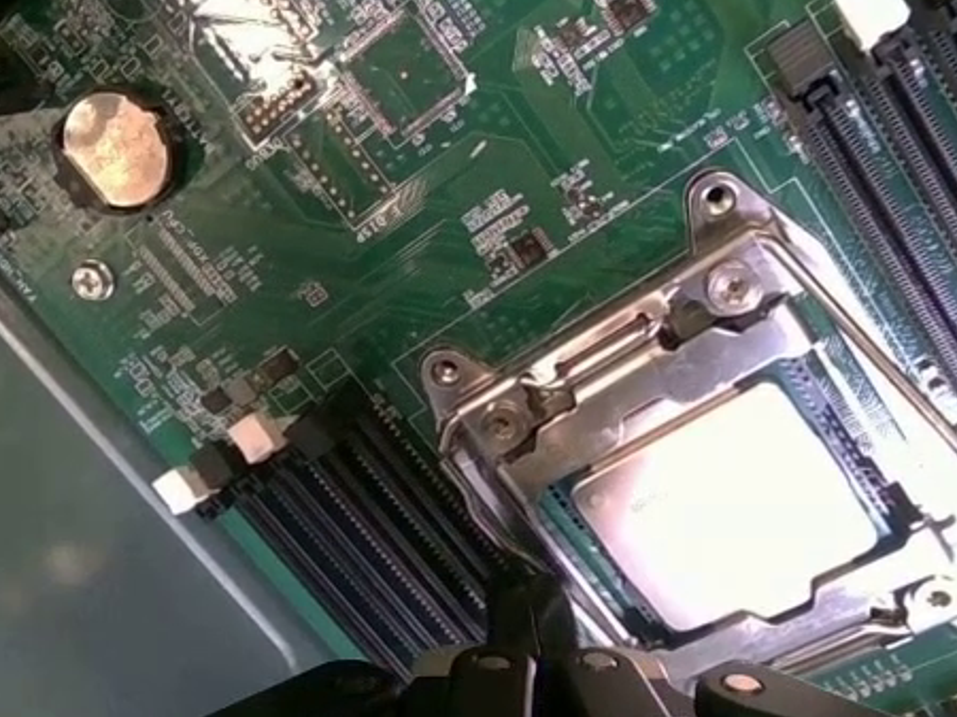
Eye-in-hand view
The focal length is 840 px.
- To slide the cpu toward the coin battery at column 120, row 147, which way do I push it, right or left, from the camera's view?
- left
- If the arm picks up objects in order from the left of the image to the right, which does it grab first, the coin battery at column 120, row 147 or the metal-framed socket?
- the coin battery
- Pushed sideways the long way to the frame's border, which border does the cpu hit, left or right?
- left
- For someone facing the lens head-on, which arm, right or left, would have to reach across their body to touch the metal-framed socket?
- right
